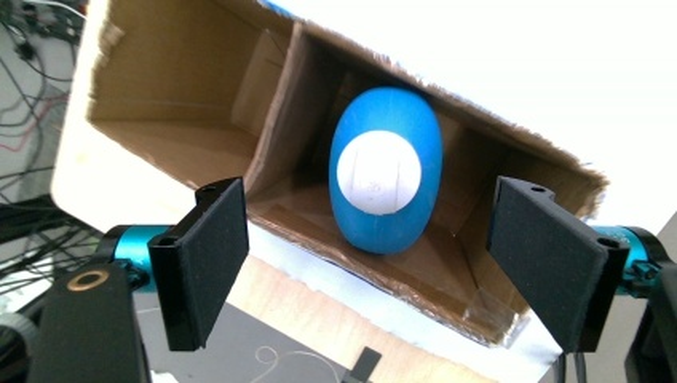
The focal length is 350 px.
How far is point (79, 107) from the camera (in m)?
0.402
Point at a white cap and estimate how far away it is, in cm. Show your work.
Pixel: (384, 169)
Opposite edges: (337, 173), (420, 173)
Apparent span = 420 − 337 = 83 px
Physical span ≈ 3.2 cm
Depth = focal length × physical span ÷ apparent span = 350 × 3.2 ÷ 83 = 13.5 cm
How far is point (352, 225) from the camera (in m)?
0.170
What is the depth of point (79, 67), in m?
0.393
